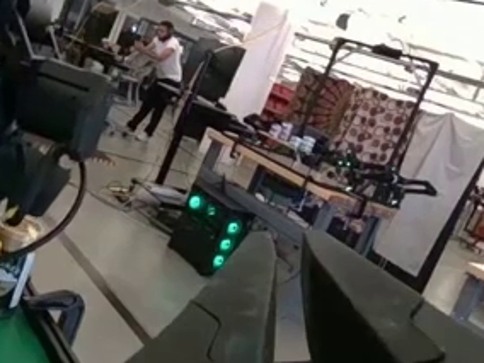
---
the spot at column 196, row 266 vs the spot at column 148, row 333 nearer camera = spot at column 148, row 333
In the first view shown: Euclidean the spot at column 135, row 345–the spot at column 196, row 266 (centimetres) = 124
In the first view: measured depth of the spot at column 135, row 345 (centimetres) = 244
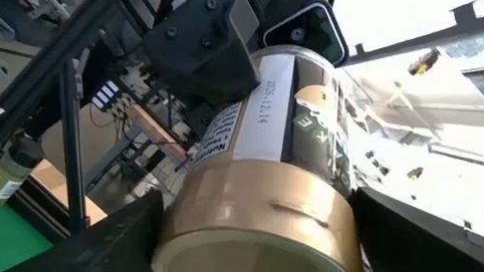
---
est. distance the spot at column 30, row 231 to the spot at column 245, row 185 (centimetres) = 49
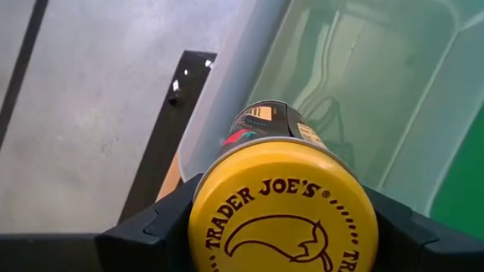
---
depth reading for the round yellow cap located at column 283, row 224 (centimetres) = 7
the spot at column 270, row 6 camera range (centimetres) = 20
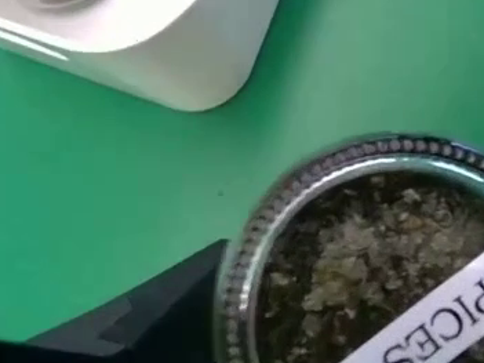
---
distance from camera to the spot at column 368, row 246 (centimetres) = 7
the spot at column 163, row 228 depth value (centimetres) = 19
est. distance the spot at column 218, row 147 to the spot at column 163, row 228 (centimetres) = 4
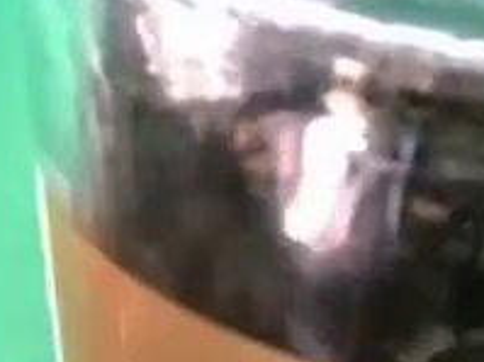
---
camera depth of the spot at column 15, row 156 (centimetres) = 19
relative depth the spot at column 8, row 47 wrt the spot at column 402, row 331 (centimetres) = 14
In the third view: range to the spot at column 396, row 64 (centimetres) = 20
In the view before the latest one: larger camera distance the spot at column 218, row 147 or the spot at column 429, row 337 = spot at column 218, row 147
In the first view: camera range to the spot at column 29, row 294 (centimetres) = 68
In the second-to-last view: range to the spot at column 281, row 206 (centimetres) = 7
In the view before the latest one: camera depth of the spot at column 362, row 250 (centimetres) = 7
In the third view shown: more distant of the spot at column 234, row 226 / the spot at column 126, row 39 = spot at column 126, row 39
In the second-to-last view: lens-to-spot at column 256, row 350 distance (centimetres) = 7
